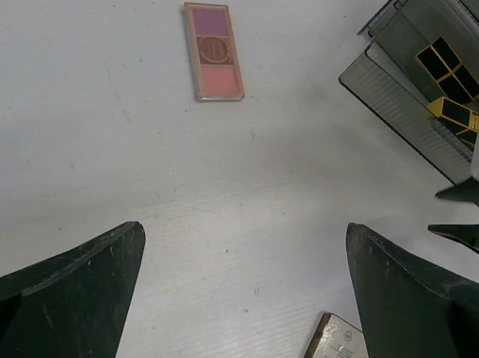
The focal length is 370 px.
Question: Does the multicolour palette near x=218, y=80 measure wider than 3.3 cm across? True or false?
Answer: true

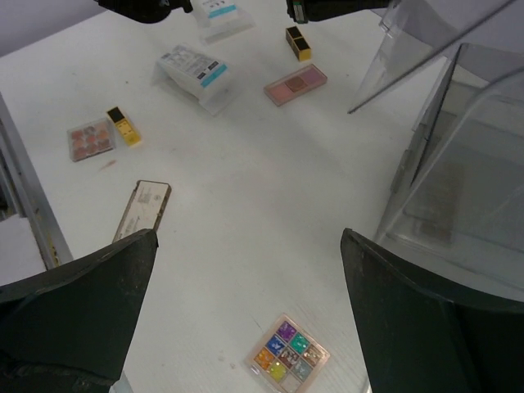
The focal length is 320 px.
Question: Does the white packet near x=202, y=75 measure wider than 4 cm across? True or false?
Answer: true

